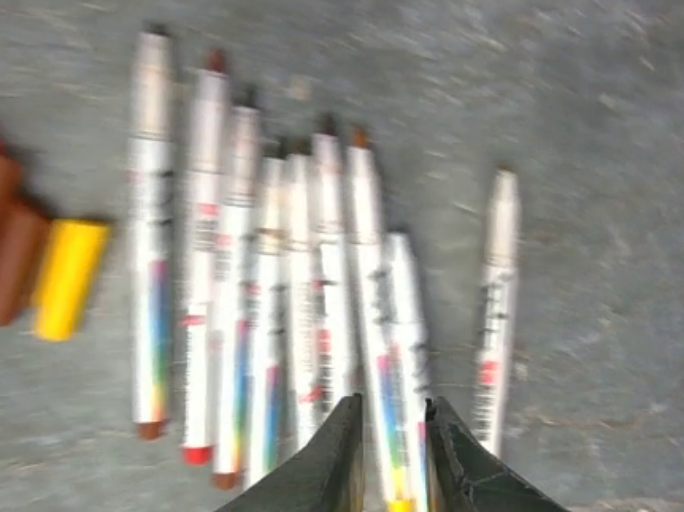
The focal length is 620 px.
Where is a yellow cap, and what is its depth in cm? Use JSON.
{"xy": [69, 275], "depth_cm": 19.4}
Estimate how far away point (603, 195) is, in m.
0.201
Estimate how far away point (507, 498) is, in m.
0.087
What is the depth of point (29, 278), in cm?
19.7
